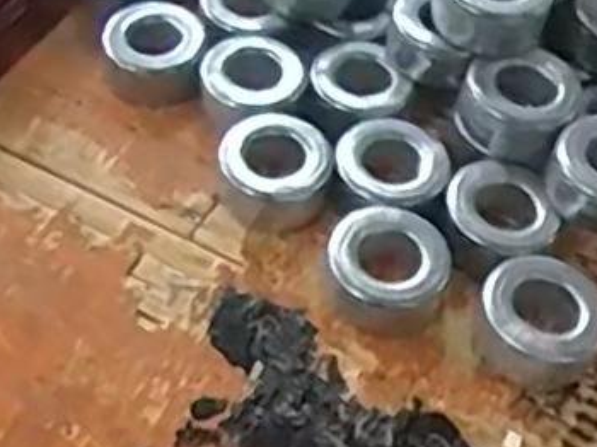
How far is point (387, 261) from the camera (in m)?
0.52
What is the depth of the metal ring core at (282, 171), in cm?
56.5
